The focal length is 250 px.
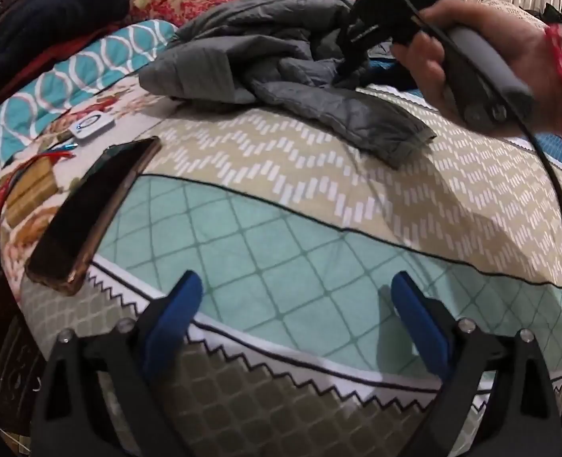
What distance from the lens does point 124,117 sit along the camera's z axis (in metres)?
0.259

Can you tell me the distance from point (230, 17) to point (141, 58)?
42.4 cm

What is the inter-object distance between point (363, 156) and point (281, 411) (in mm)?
182

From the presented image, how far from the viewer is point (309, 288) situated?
110mm

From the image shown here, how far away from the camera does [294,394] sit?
7.7 centimetres

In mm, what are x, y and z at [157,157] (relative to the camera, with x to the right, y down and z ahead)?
(-107, -59, 185)

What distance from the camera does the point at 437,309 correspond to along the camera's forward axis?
0.075 metres

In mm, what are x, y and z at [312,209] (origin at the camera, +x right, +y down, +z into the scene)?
(19, -11, 145)

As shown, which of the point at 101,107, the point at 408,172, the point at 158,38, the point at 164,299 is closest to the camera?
the point at 164,299

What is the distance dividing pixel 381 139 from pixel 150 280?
194 millimetres

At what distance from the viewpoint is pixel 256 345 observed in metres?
0.091

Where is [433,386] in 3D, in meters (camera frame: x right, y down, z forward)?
(0.064, 0.071, 0.075)

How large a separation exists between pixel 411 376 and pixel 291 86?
10.27 inches

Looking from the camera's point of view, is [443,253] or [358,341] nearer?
[358,341]

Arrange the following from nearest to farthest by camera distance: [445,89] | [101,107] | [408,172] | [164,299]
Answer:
[164,299] → [445,89] → [408,172] → [101,107]

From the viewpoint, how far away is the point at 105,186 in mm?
157

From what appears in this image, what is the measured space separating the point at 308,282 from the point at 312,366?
0.040 meters

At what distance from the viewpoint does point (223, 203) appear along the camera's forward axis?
143 mm

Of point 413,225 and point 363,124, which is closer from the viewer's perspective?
point 413,225

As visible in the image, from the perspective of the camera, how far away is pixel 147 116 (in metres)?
0.253

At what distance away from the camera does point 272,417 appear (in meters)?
0.073

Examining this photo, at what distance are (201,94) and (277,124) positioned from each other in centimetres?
9.2

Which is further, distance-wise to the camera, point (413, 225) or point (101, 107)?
point (101, 107)
